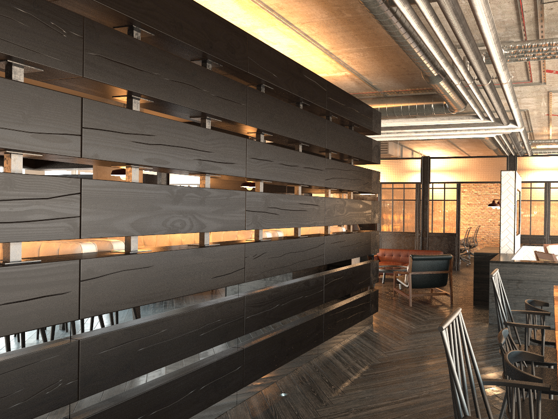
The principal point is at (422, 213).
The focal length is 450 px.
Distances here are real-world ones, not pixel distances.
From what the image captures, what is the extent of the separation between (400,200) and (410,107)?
5.88 meters

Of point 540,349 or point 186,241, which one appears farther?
point 186,241

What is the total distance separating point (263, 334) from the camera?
365cm

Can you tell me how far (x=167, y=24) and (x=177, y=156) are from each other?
0.76 metres

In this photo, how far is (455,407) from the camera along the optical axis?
1667mm

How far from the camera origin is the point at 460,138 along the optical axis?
7.99 m

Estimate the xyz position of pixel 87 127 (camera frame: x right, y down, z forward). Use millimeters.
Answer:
(-1622, -416, 2191)

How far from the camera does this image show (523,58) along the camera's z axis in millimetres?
4251

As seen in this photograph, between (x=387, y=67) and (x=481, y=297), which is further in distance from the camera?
(x=481, y=297)

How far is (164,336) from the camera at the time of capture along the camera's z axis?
264 centimetres

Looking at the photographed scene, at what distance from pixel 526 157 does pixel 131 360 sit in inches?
340

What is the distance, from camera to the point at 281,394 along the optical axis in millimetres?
3558

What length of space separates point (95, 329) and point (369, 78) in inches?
164

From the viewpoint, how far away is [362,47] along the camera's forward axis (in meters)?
4.57

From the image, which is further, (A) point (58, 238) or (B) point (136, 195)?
(B) point (136, 195)

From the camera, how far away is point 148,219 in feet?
8.29

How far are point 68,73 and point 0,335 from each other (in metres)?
1.18

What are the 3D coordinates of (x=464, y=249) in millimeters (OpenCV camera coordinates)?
(1128, 968, 12364)

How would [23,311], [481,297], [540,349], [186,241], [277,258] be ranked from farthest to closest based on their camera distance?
[481,297], [186,241], [277,258], [540,349], [23,311]

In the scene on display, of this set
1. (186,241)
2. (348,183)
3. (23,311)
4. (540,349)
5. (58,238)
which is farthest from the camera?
(348,183)

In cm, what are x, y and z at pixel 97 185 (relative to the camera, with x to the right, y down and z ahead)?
(-161, -14, 224)

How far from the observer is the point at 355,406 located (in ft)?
11.0

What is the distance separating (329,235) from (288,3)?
84.6 inches
